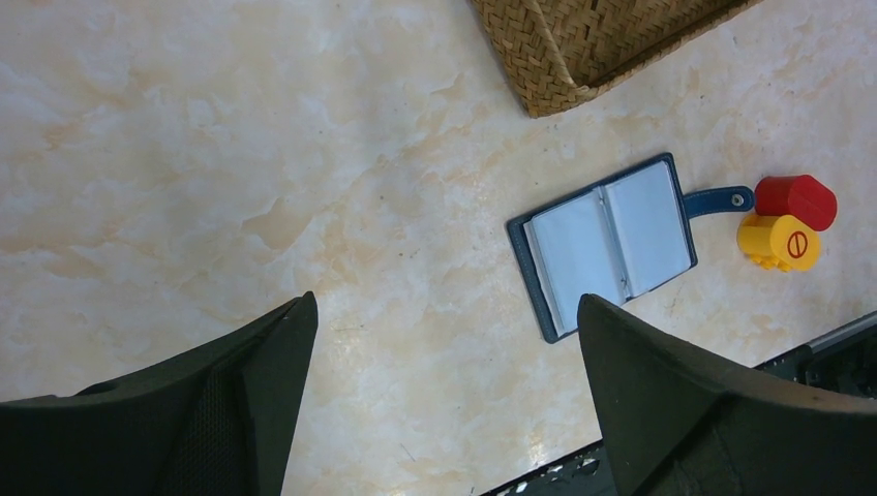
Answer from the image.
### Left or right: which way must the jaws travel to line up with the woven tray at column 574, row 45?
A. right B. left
A

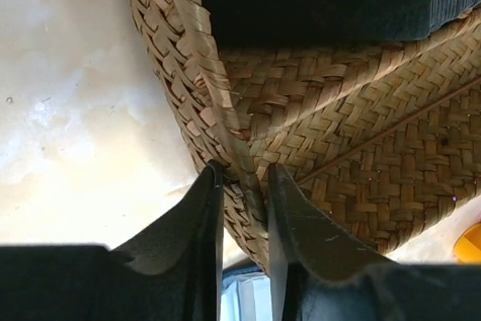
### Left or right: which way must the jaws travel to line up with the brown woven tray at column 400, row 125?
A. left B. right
B

